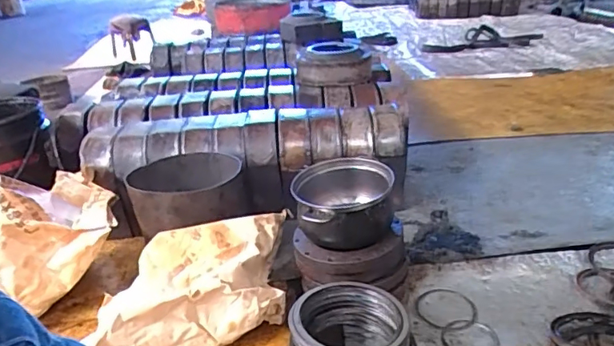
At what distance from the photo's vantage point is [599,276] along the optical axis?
1170mm

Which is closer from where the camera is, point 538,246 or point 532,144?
point 538,246

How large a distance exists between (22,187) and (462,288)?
41.80 inches

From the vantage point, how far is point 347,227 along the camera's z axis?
1.035m

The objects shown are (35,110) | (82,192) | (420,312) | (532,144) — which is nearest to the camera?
(420,312)

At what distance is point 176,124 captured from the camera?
1651mm

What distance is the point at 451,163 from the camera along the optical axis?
1.913 meters

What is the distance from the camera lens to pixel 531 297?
1119mm

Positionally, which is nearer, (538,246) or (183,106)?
(538,246)

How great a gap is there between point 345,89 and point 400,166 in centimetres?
46.2

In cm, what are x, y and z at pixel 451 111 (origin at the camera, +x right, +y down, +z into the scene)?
(77.3, -32.7, 268.6)

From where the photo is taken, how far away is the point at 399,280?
108.9cm

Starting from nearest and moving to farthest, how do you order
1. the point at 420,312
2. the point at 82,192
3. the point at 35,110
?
the point at 420,312, the point at 82,192, the point at 35,110

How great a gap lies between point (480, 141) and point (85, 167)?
1461mm

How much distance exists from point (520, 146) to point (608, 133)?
539 millimetres

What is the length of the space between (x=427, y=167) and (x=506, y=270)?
0.752 metres

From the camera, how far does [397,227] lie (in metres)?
1.141

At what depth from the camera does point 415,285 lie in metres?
1.160

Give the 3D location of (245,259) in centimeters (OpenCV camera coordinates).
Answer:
(-12.7, 18.0, 105.9)

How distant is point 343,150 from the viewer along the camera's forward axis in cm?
148.9

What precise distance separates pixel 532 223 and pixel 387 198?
24.73 inches

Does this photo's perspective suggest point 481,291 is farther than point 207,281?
Yes

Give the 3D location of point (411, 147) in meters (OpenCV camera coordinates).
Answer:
(0.420, -0.100, 2.003)
